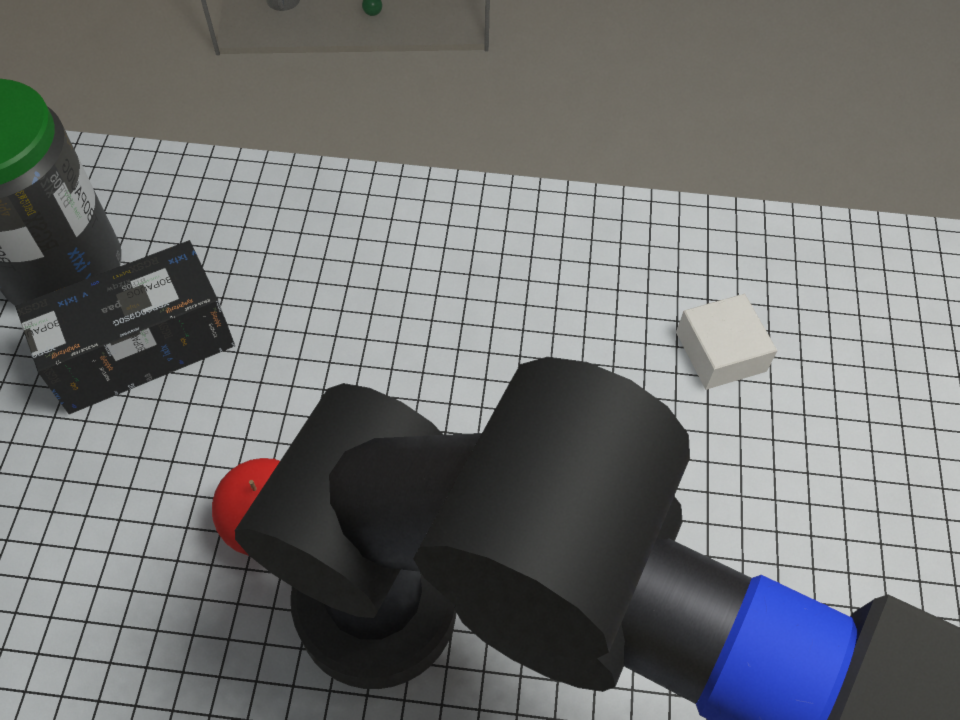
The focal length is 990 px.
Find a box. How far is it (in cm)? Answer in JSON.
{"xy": [125, 327], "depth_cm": 63.4}
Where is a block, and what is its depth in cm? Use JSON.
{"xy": [725, 341], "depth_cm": 66.9}
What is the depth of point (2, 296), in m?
0.716
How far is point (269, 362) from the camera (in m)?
0.690
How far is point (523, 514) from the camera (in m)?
0.315
